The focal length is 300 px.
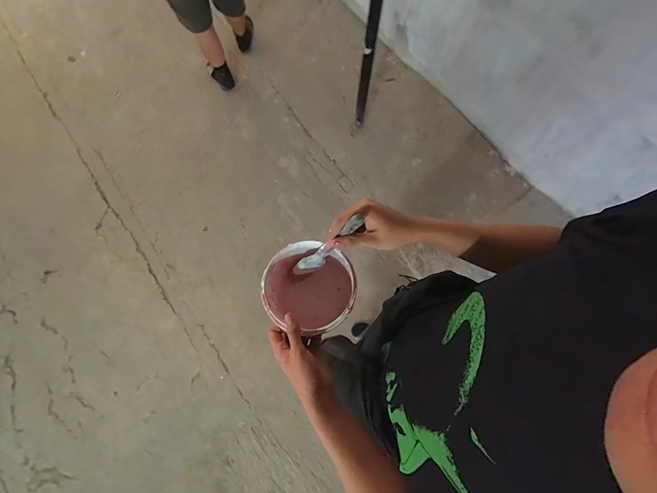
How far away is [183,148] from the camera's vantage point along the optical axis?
5.434 ft

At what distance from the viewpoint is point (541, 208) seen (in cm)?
175.8

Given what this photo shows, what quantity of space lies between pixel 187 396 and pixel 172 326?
34.3cm

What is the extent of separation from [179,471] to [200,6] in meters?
2.08

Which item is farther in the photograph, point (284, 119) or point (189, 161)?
point (284, 119)

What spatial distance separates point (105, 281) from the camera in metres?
1.57

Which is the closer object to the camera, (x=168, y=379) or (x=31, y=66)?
(x=168, y=379)

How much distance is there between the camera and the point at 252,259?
162.5cm

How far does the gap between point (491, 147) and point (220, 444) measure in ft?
7.18

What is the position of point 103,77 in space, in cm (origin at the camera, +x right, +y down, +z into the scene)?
(-138.1, -103.4, 183.7)

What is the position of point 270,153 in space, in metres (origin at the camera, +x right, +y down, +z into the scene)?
(-0.347, -0.560, 1.801)

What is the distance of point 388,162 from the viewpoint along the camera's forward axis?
72.45 inches

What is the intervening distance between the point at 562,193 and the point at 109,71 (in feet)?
9.07

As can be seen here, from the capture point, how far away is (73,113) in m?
1.77

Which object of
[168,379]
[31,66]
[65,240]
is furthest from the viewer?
[31,66]

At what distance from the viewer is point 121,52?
6.170 ft

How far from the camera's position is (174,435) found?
137.7 centimetres

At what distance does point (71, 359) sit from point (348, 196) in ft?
5.36

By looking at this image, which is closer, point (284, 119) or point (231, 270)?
point (231, 270)

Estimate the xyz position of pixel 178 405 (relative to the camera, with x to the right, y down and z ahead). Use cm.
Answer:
(-70.4, 74.5, 140.4)

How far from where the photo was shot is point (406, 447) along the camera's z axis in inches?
11.76

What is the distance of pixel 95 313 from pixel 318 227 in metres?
1.23

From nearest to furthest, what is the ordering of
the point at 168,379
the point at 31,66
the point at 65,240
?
the point at 168,379, the point at 65,240, the point at 31,66
